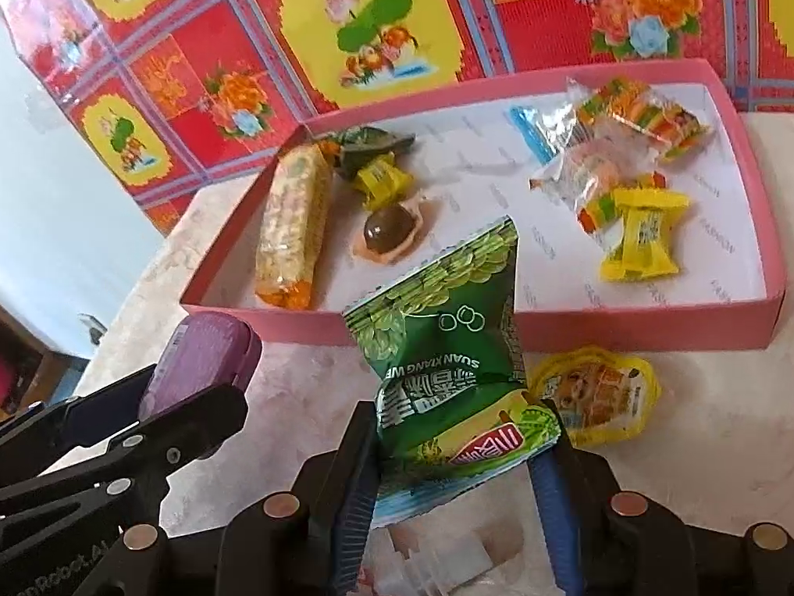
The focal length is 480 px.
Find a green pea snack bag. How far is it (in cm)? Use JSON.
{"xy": [459, 419], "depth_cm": 10.6}
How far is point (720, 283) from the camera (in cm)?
17.2
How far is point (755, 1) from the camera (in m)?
0.187
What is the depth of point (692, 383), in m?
0.154
